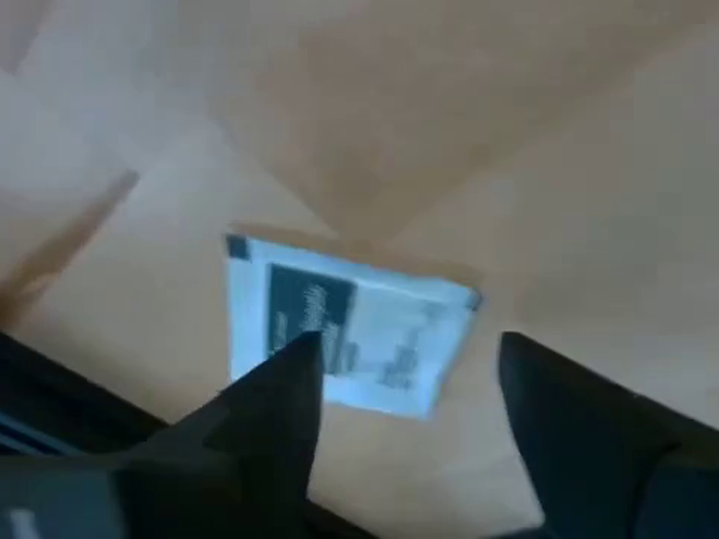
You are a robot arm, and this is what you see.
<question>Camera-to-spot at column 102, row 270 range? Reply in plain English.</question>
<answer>The camera's distance to the spot at column 102, row 270 comes out to 117 millimeters.</answer>
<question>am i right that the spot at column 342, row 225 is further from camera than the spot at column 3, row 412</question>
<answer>Nope</answer>
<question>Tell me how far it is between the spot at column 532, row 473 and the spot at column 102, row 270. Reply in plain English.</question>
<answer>The distance separating the spot at column 532, row 473 and the spot at column 102, row 270 is roughly 105 millimeters.</answer>
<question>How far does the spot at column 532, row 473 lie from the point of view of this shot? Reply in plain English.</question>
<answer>The camera is separated from the spot at column 532, row 473 by 88 millimeters.</answer>
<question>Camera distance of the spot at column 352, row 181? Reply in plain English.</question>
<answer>From the viewpoint of this photo, the spot at column 352, row 181 is 90 millimeters away.</answer>
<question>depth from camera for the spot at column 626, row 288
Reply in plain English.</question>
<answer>The spot at column 626, row 288 has a depth from the camera of 98 millimeters.</answer>
